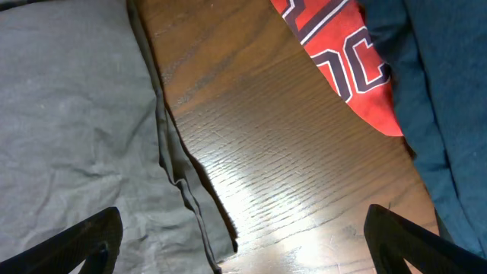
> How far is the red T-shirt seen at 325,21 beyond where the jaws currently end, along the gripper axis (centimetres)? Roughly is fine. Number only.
13
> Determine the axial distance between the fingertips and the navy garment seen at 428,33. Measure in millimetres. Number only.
98
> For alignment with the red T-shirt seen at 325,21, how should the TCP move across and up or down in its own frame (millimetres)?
right by 60, up by 73
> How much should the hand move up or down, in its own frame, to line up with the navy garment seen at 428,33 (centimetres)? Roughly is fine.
up by 7
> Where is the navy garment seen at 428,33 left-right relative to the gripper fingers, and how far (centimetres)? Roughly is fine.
right by 12
